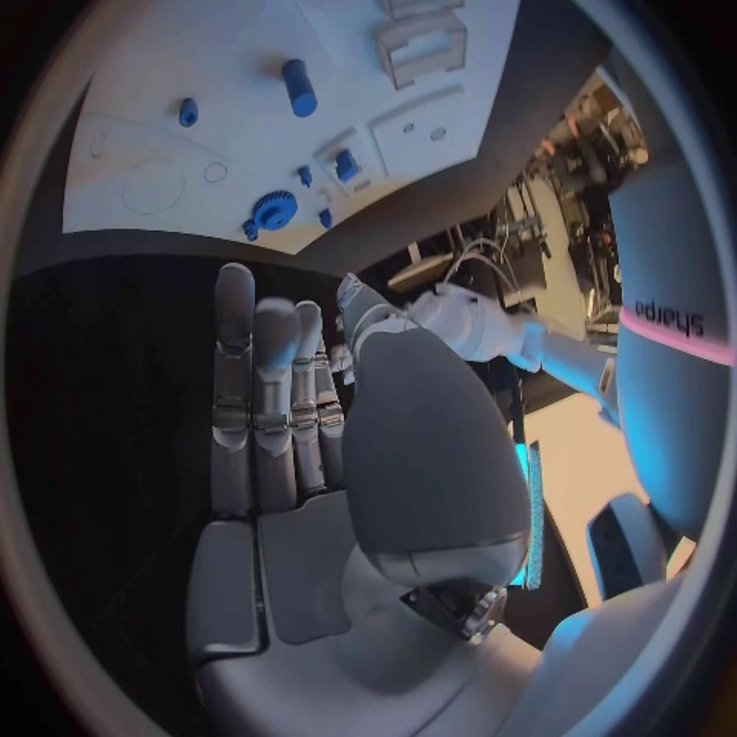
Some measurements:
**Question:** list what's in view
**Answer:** Grey robot hand, blue parts, white board, another robot hand and arm, robot body with sharpa lettering, background clutter

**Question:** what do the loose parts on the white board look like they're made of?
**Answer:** Probably plastic

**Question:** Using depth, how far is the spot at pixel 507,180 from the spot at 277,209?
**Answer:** about 21.7 inches

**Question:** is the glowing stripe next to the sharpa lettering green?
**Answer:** No, it's pink

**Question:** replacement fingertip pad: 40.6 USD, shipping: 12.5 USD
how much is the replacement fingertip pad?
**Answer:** 40.6 USD

